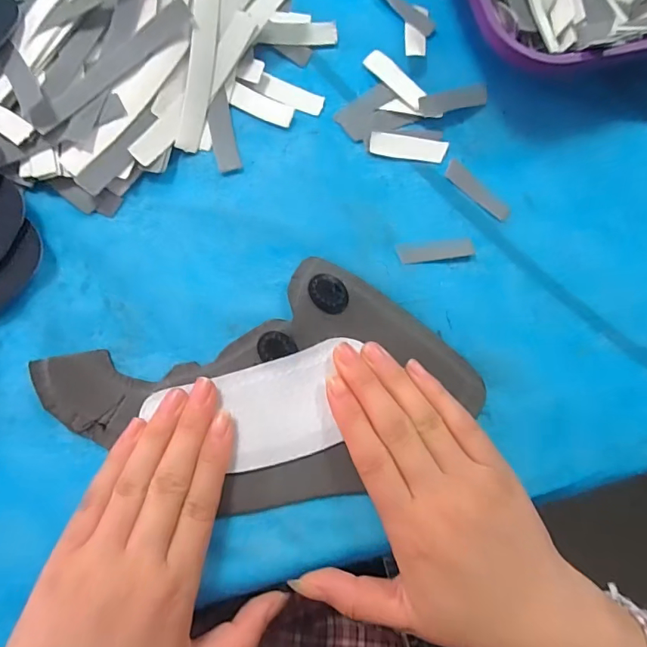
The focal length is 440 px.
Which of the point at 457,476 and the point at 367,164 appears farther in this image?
the point at 367,164

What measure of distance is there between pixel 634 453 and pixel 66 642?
0.985 feet

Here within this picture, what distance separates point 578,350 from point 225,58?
26.5 centimetres

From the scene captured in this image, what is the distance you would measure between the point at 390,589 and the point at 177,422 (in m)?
0.136

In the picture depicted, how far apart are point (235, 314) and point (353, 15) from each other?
0.645ft

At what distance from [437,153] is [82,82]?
0.669 feet

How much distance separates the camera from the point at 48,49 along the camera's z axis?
23.8 centimetres

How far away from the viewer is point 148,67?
0.786 ft

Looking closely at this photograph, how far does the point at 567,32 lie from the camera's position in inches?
9.80

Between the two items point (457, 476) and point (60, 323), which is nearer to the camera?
point (457, 476)

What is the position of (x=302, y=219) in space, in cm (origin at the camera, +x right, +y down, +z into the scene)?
(-1.2, -6.0, 25.2)

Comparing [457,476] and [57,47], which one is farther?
[57,47]

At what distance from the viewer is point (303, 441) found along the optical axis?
0.234m

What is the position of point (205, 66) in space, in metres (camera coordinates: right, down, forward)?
(-0.066, -0.144, 0.246)

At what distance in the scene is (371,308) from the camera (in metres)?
0.249

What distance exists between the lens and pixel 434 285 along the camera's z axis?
256 mm

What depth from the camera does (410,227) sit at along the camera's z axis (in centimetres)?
25.9

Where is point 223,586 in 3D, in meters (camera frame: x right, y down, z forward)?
(-0.051, 0.134, 0.224)

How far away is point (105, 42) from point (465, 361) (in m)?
0.266

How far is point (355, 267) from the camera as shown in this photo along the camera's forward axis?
25.0 cm

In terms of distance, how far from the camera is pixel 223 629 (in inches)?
8.60
